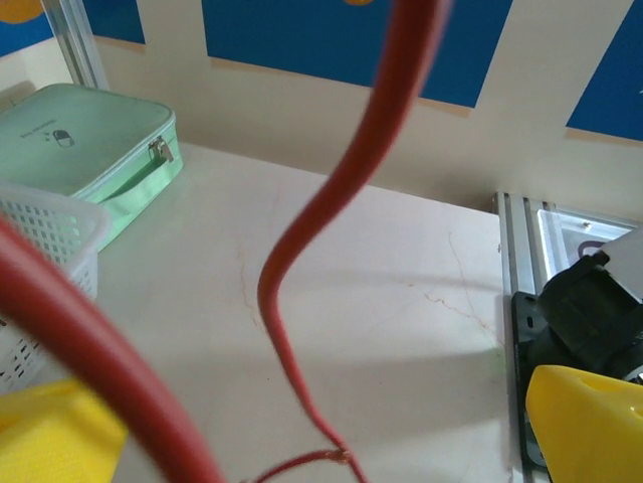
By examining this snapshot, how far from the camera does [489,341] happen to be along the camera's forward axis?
0.431 metres

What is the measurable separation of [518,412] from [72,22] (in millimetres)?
817

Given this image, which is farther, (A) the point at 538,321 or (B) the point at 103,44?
(B) the point at 103,44

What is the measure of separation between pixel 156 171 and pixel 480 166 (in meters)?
0.476

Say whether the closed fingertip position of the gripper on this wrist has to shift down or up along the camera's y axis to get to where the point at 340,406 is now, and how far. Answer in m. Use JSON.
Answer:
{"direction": "down", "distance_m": 0.119}

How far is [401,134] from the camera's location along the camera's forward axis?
616 mm

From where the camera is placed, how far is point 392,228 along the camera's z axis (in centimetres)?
55.0

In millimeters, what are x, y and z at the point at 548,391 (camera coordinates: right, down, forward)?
(49, 33, 86)

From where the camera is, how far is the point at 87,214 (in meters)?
0.377

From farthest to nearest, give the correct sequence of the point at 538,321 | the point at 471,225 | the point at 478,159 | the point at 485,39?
1. the point at 478,159
2. the point at 471,225
3. the point at 485,39
4. the point at 538,321

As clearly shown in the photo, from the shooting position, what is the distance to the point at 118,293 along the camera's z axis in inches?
17.26

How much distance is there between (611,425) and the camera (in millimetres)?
67

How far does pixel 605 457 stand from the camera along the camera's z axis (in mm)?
69

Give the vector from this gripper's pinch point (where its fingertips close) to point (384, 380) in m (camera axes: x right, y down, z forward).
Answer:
(0.060, 0.103, 0.296)

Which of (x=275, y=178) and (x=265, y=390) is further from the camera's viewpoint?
(x=275, y=178)

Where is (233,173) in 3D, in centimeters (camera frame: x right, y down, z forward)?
(-13.7, -10.4, 61.3)

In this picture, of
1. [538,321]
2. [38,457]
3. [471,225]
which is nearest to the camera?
[38,457]

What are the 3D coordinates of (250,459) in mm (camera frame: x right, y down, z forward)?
(-60, 183, 330)

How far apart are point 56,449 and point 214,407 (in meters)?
0.314

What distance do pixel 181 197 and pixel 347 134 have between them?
0.278 m

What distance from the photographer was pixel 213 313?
1.411 ft

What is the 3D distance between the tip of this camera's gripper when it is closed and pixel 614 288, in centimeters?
29.8

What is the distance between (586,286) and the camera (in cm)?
31.0

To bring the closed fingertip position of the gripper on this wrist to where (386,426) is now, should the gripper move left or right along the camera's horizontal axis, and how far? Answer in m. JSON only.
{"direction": "right", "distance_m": 0.057}

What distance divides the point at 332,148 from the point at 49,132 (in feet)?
1.320

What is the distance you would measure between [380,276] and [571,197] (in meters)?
0.354

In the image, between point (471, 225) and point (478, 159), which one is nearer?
point (471, 225)
